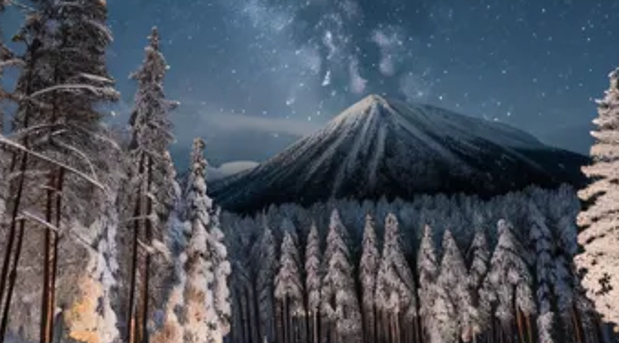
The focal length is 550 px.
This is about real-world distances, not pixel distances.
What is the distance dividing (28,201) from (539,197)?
7530 centimetres

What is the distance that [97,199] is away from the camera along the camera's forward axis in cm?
2043

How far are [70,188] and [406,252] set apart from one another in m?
55.5

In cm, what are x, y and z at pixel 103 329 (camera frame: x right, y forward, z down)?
(-916, 2263, 698)

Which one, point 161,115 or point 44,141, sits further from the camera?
point 161,115

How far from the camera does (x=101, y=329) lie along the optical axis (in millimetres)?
22600

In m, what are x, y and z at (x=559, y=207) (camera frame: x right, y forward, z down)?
(26.55, 68.18, 3.98)

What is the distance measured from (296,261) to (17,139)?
165ft

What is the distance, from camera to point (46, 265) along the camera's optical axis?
17556mm

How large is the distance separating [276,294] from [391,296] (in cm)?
1255

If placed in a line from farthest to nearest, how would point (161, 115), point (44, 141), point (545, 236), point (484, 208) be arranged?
point (484, 208) → point (545, 236) → point (161, 115) → point (44, 141)

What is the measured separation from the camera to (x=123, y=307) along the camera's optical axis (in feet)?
140

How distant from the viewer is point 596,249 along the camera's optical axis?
27402 mm

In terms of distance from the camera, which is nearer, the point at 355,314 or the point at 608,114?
the point at 608,114

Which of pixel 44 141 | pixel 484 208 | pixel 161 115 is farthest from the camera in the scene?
pixel 484 208

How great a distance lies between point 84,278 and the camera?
73.8ft

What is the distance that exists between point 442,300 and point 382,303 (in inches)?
321

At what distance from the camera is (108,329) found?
2277 centimetres

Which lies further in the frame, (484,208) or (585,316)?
(484,208)

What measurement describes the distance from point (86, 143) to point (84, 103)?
1.49 m

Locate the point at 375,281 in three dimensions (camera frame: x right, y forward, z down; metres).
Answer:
(6.44, 63.11, 12.21)

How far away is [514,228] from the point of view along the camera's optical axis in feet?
215

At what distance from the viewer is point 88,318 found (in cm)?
2245
